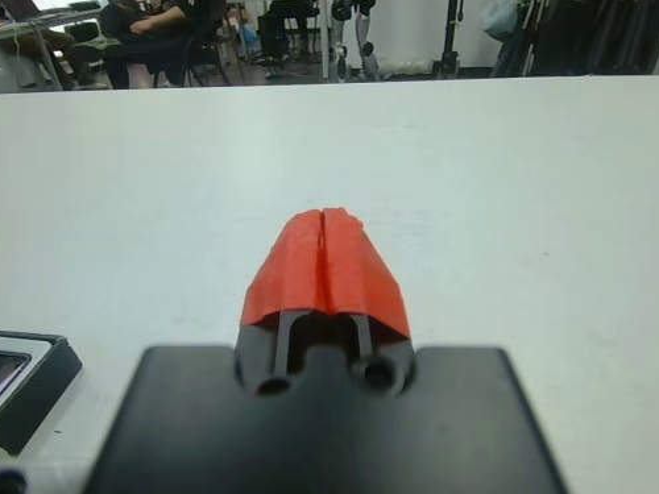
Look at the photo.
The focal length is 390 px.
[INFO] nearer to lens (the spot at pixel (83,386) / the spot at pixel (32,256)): spot at pixel (83,386)
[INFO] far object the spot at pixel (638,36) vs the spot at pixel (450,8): spot at pixel (450,8)
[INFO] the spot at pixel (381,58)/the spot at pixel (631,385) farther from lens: spot at pixel (381,58)
